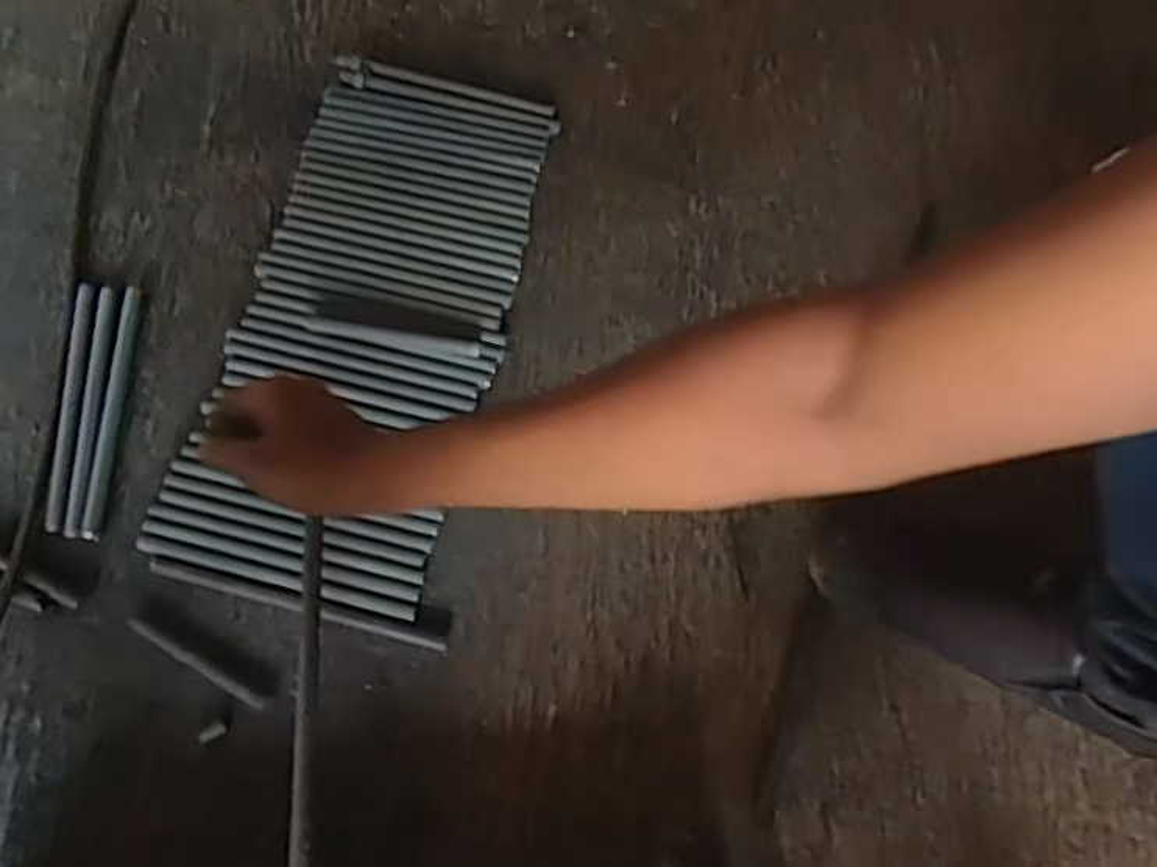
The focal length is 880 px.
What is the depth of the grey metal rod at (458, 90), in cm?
76.7
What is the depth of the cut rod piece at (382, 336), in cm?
66.5
